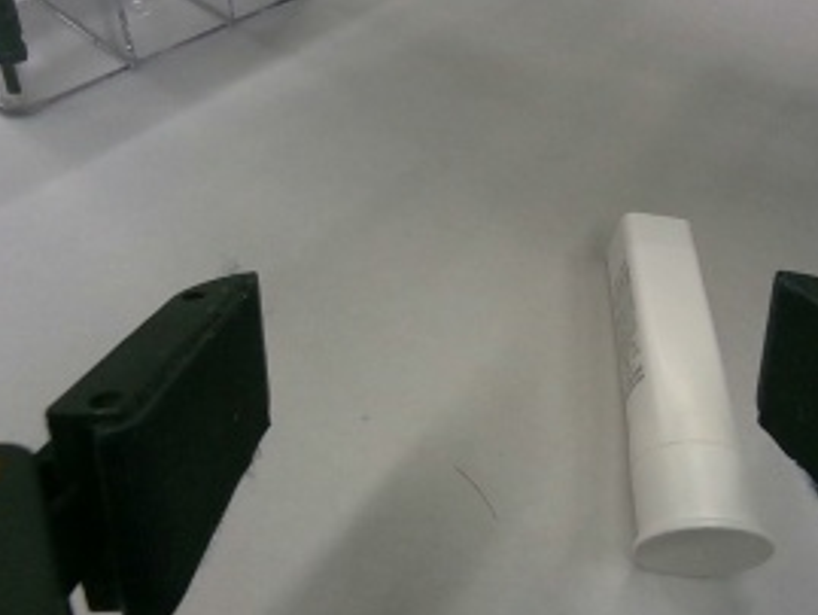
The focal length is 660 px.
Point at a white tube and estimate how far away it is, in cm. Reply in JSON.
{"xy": [670, 391], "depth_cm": 14.4}
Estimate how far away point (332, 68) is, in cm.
23.9
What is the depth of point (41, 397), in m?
0.14
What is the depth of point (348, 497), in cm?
14.0
